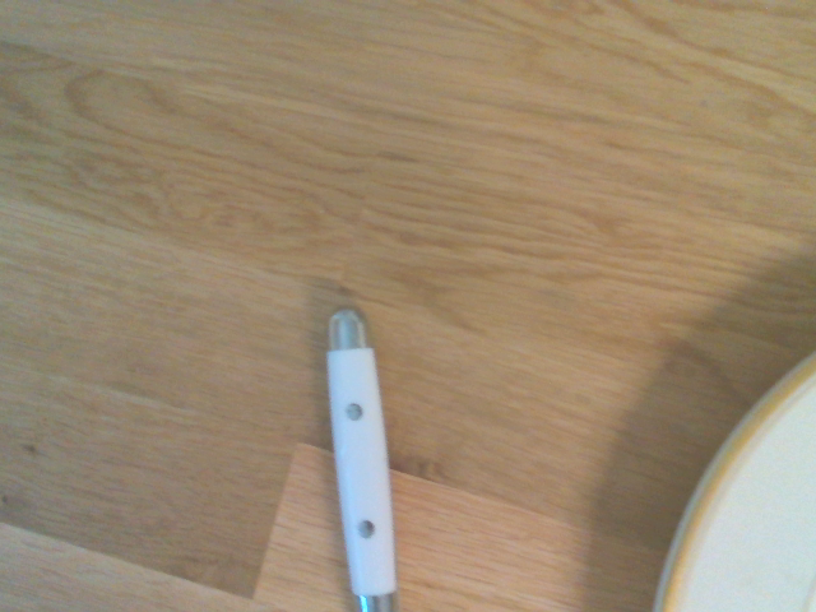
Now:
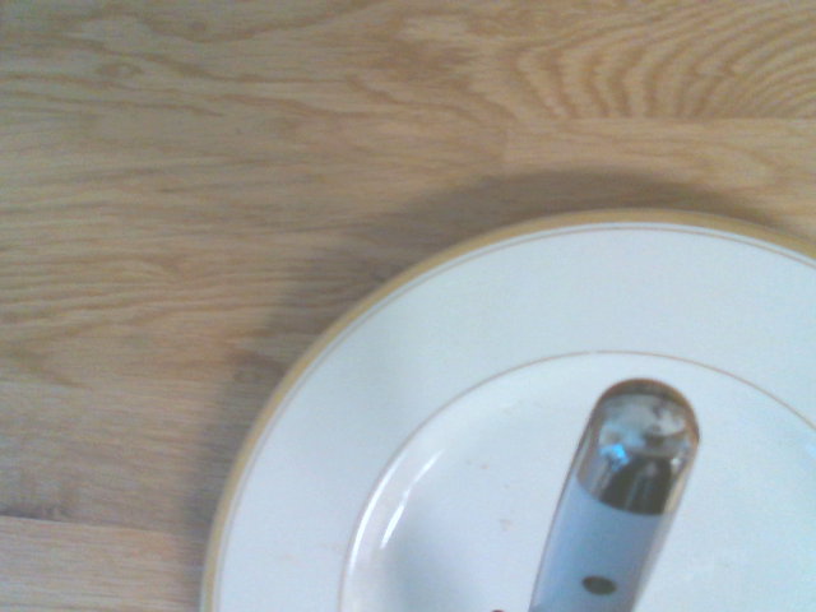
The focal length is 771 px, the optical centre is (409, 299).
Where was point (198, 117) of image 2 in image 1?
[661, 78]
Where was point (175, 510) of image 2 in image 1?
[574, 496]
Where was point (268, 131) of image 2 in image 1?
[735, 111]
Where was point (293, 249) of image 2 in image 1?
[747, 237]
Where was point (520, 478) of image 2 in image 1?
out of view
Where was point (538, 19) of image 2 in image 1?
out of view
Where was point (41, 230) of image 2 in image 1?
[460, 154]
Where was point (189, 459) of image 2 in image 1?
[598, 441]
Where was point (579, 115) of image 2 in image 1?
out of view
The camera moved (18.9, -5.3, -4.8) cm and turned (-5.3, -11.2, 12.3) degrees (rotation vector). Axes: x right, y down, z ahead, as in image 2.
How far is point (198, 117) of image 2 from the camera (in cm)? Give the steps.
In image 1: (661, 78)
Lens distortion: small
Without the rotation = (661, 78) rotated by (5.3, 11.2, -12.3) degrees = (784, -97)
Shift in x = 784 - 198 = 586 px
Pixels from centre = 784 - 409 = 375 px
Depth = (focal length * move right - pixels from centre * move ahead) / shift = (771 * 18.9 - 375 * (-4.8)) / 586 = (14571.9 - (-1800)) / 586 = 16371.9 / 586 = 27.9 cm
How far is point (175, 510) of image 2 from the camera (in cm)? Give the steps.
In image 1: (574, 496)
Lens distortion: small
Without the rotation = (574, 496) rotated by (5.3, 11.2, -12.3) degrees = (769, 375)
Shift in x = 769 - 175 = 594 px
Pixels from centre = 769 - 409 = 360 px
Depth = (focal length * move right - pixels from centre * move ahead) / shift = (771 * 18.9 - 360 * (-4.8)) / 594 = (14571.9 - (-1728)) / 594 = 16299.9 / 594 = 27.4 cm
